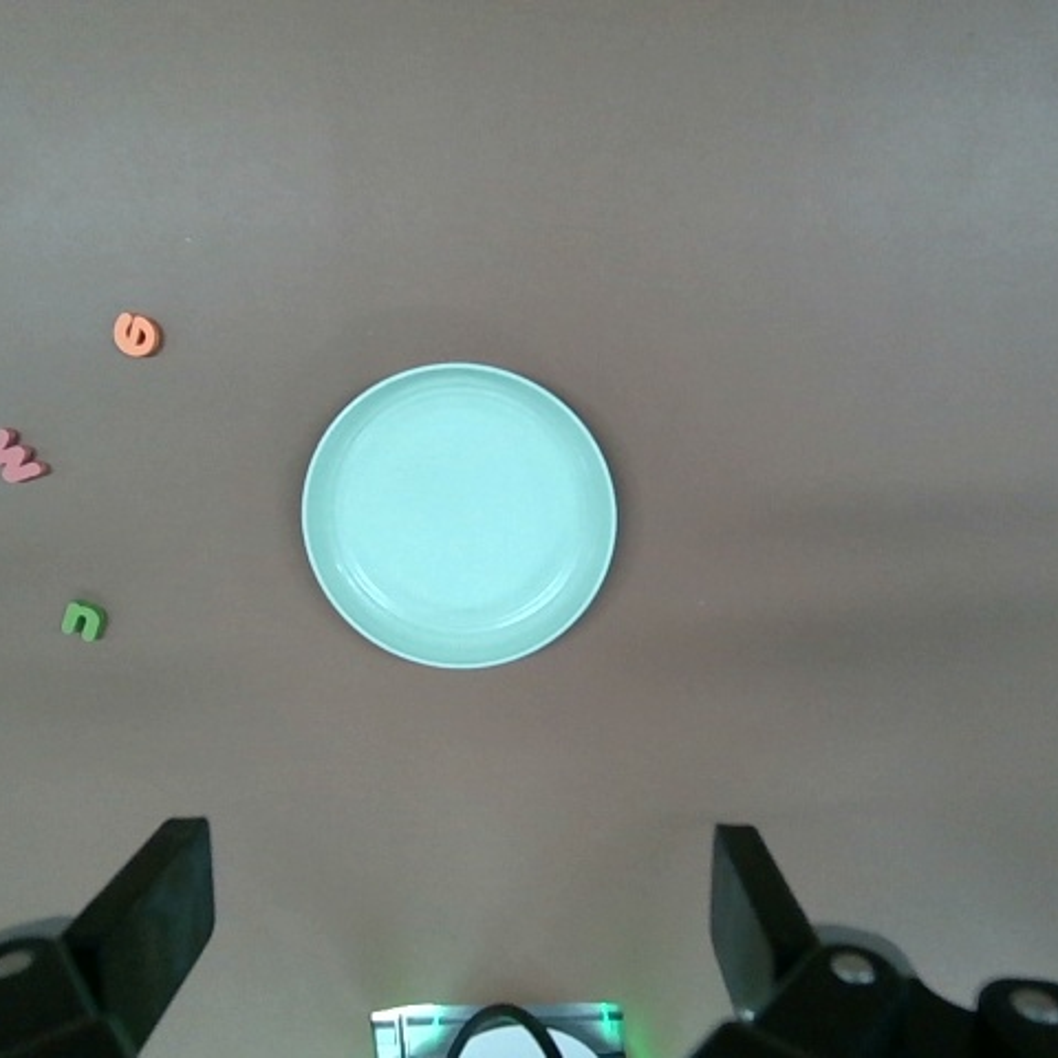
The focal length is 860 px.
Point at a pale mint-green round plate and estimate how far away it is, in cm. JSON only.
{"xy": [459, 512], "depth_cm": 56.0}
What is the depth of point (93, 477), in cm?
55.6
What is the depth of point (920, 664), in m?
0.584
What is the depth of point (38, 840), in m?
0.622
